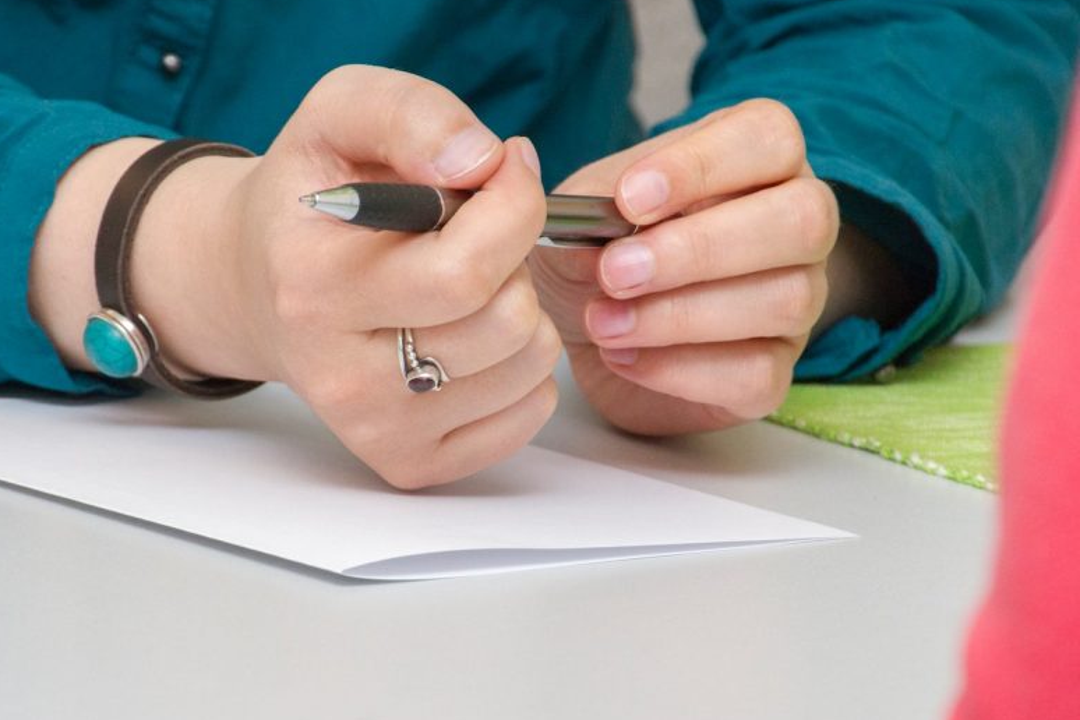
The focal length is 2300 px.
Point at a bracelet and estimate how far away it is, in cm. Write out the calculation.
Pixel: (117, 310)
Edge pixels: (137, 376), (148, 150)
Size in the image = √((148 - 137)² + (376 - 150)²) = 226 px
Actual size ≈ 6.2 cm
Distance = focal length · actual size / size in the image = 2300 · 6.2 / 226 = 63.1 cm
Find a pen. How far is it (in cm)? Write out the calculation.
Pixel: (447, 201)
Edge pixels: (302, 198), (636, 228)
Size in the image = √((636 - 302)² + (228 - 198)²) = 335 px
Actual size ≈ 7.7 cm
Distance = focal length · actual size / size in the image = 2300 · 7.7 / 335 = 52.9 cm
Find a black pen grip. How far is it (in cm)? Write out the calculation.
Pixel: (399, 207)
Edge pixels: (360, 201), (443, 211)
Size in the image = √((443 - 360)² + (211 - 201)²) = 84 px
Actual size ≈ 1.9 cm
Distance = focal length · actual size / size in the image = 2300 · 1.9 / 84 = 52.0 cm
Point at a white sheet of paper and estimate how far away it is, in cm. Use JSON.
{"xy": [304, 487], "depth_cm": 56.7}
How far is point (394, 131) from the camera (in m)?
0.538
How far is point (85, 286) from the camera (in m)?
0.645
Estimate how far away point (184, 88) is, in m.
0.834
